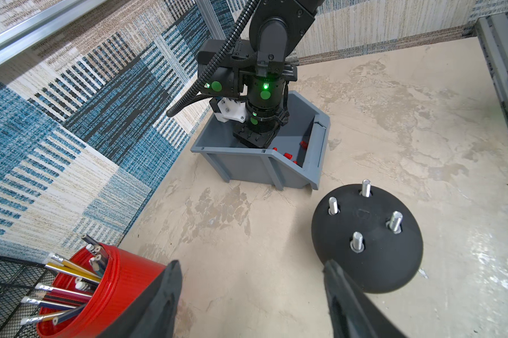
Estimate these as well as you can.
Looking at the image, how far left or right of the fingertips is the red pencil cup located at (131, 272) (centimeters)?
Left: 17.8 centimeters.

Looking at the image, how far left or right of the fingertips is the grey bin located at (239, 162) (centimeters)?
Left: 2.9 centimeters.

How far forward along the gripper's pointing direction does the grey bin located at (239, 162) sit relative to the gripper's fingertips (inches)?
10.5 inches.

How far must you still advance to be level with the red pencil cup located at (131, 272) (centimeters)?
11.8 centimeters.

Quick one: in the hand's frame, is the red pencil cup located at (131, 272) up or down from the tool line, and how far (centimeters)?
Down: 17.0 centimeters.

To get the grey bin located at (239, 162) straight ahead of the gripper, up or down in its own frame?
Down.

